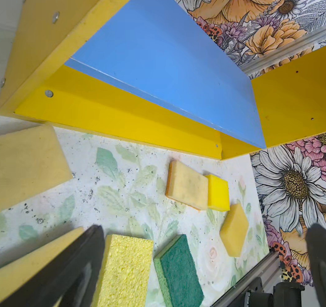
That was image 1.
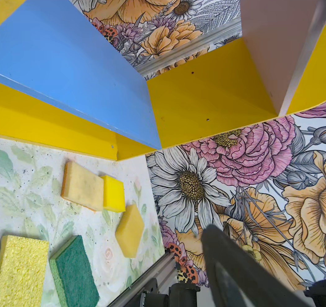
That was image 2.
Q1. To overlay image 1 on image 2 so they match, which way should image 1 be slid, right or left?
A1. Left.

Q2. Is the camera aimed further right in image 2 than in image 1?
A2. Yes.

